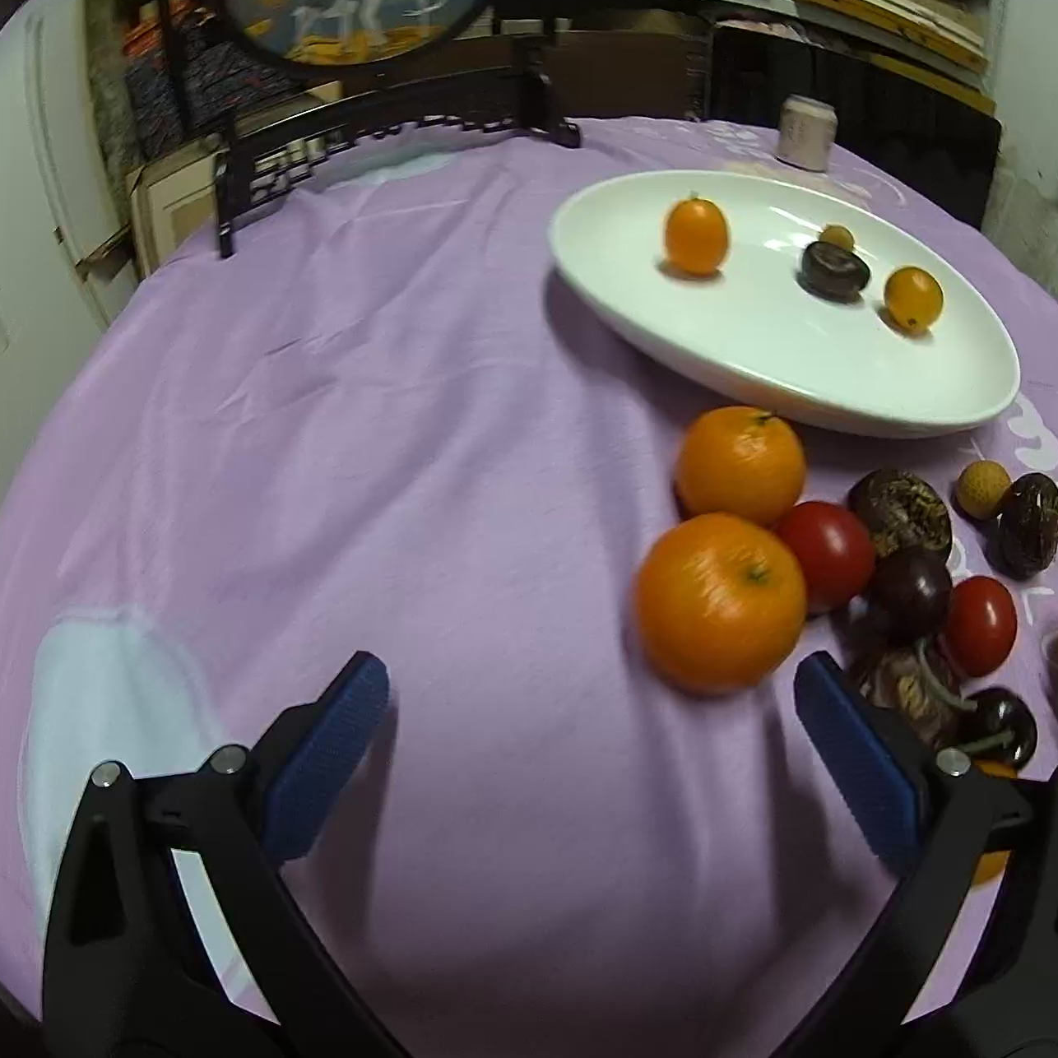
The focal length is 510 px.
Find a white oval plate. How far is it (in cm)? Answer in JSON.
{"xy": [958, 392], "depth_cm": 19.5}
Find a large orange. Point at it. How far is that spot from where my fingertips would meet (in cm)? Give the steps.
Where the fingertips would meet: at (587, 643), depth: about 13.1 cm
Large orange: at (720, 602), depth: about 11.0 cm
Forward = object depth - fingertip depth = 11.0 - 13.1 = -2.1 cm
Right of the fingertips: about 3.0 cm
Down from the fingertips: about -1.4 cm
Total distance = sqrt(forward^2 + right^2 + down^2) = sqrt((-2.1)^2 + 3.0^2 + (-1.4)^2) = 3.9 cm
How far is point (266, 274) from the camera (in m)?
0.277
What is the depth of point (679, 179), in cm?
28.3
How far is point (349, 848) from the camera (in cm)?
9.6
